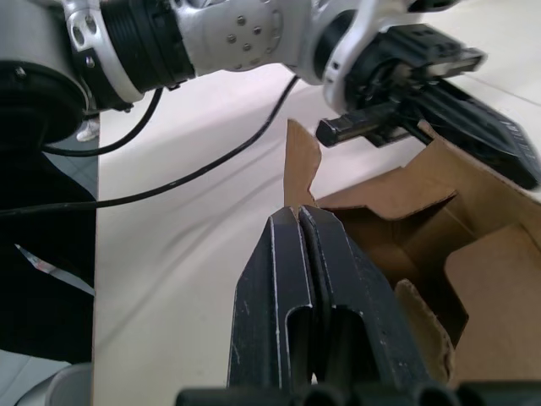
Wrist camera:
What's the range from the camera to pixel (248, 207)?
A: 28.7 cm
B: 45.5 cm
A

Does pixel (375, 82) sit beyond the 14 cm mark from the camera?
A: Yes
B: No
A

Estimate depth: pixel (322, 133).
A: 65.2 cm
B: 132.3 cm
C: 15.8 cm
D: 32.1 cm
C

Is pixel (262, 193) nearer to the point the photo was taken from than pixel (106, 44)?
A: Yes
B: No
B

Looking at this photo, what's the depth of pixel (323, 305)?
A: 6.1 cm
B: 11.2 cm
A

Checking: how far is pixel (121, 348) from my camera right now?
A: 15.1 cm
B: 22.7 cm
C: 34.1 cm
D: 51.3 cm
B

